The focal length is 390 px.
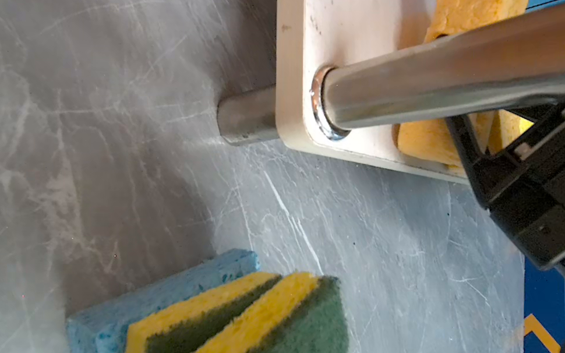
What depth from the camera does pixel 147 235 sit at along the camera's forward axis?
172mm

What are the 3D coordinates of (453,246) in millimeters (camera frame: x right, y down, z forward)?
(193, 73, 460)

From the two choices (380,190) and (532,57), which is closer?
(532,57)

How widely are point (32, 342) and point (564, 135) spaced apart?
0.206 meters

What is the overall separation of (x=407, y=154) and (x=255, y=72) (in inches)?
3.78

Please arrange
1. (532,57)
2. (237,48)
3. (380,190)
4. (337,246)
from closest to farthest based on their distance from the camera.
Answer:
(532,57), (237,48), (337,246), (380,190)

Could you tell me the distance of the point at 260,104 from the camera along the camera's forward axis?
0.185 metres

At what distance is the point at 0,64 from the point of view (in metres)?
0.131

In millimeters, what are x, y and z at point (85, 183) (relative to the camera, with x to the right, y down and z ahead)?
(-79, 2, 152)

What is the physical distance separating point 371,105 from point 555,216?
0.242 feet

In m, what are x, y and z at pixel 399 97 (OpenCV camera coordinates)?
(0.042, -0.027, 0.142)

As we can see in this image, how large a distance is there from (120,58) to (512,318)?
69.8 cm

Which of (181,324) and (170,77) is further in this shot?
(170,77)

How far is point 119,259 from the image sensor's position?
16.2 centimetres

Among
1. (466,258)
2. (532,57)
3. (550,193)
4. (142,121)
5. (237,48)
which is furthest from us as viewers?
(466,258)

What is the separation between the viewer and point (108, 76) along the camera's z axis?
160 millimetres

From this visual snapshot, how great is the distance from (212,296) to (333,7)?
0.125 meters

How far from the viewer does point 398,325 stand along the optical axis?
34.9cm

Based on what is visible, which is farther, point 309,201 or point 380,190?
point 380,190

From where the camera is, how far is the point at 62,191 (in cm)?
14.5

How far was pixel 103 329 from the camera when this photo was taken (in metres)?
0.129

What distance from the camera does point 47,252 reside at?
0.463 feet

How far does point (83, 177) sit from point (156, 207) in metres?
0.035
